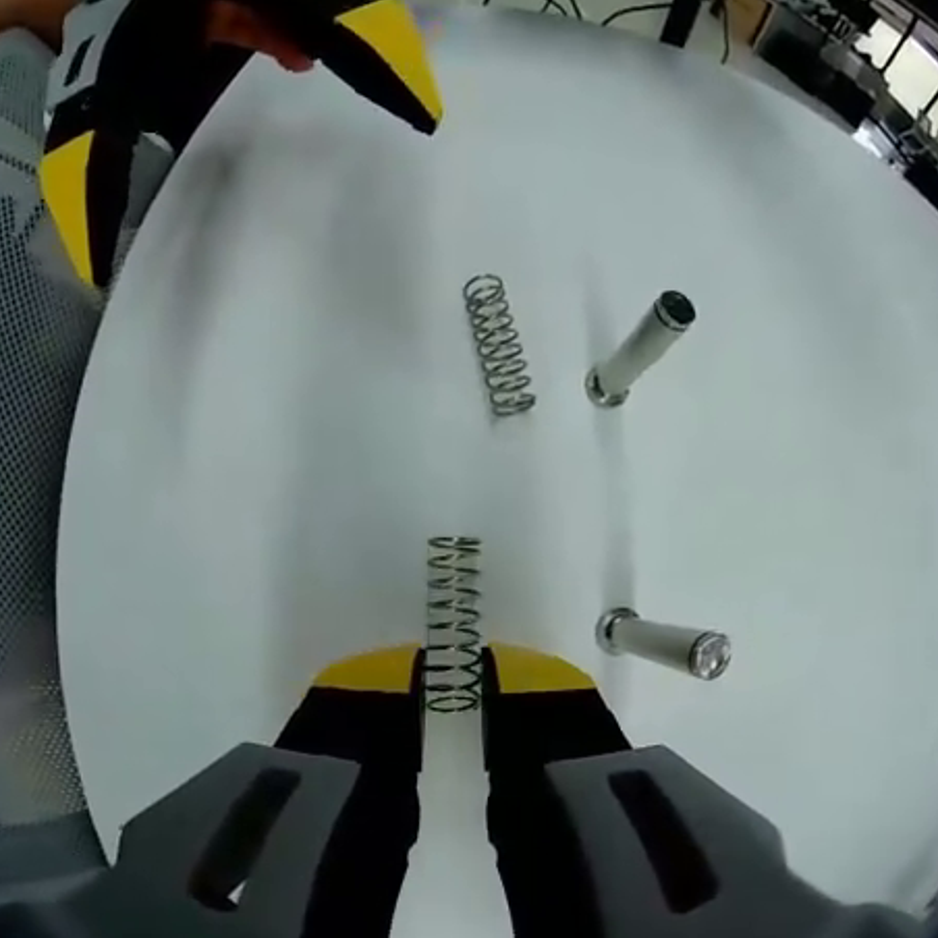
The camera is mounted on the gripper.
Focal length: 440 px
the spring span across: 1.7 centimeters
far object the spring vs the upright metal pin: the spring
